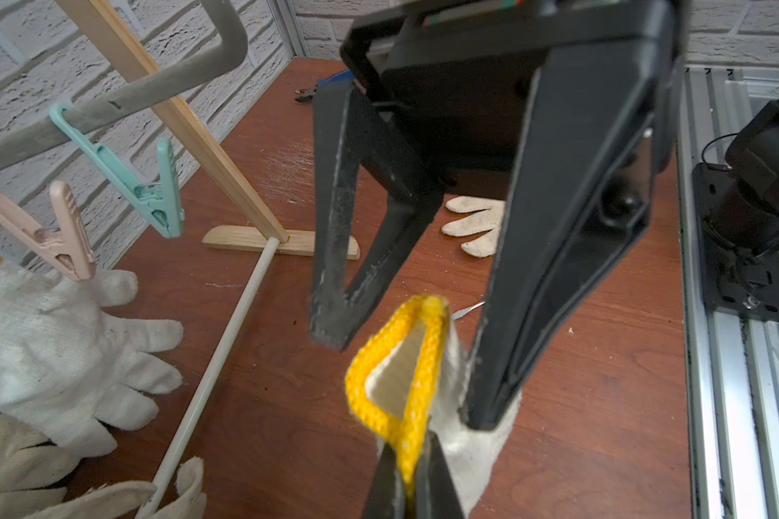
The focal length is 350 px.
Question: What is the distance that the fingertips are from the pink peg at <44, 232>? Use cm. Number only.
Answer: 23.8

